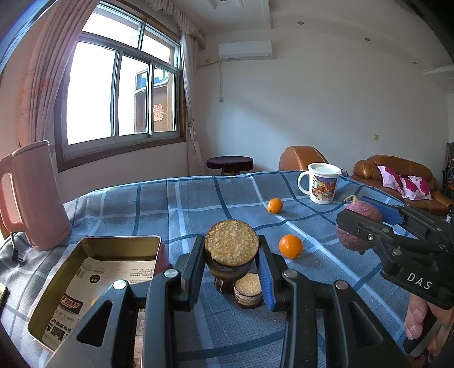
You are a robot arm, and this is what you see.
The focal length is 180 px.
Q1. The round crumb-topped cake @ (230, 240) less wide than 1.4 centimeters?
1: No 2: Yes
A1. 1: No

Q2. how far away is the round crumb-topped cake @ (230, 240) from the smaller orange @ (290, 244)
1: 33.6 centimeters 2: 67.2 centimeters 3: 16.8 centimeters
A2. 3: 16.8 centimeters

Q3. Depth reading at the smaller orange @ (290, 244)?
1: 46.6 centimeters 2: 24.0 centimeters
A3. 2: 24.0 centimeters

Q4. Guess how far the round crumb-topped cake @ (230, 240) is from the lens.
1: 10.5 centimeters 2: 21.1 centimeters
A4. 1: 10.5 centimeters

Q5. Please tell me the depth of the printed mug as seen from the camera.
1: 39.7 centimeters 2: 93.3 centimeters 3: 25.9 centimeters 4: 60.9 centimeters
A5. 1: 39.7 centimeters

